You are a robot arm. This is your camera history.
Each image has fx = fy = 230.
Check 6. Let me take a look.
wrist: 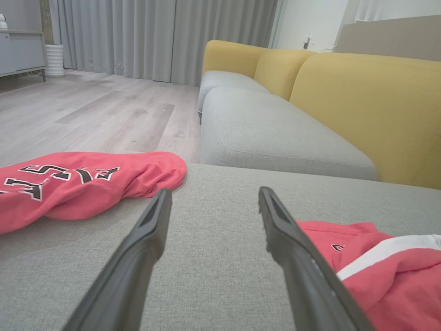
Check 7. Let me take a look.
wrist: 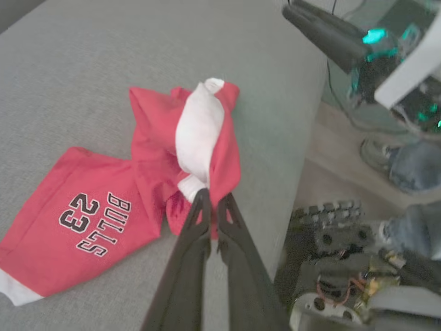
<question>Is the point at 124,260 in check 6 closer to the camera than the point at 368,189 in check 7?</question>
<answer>yes</answer>
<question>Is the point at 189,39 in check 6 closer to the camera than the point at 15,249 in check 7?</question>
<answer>no</answer>
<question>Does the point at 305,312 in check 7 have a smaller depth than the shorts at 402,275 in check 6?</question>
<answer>no</answer>
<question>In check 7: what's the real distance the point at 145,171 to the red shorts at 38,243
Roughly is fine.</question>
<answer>124 millimeters</answer>
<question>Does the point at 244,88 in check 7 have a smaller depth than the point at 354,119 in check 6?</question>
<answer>yes</answer>
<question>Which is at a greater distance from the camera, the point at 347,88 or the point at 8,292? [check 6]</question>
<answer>the point at 347,88</answer>
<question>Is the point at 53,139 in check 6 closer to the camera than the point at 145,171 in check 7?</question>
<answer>no</answer>
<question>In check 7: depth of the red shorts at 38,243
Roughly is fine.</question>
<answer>201 millimeters</answer>
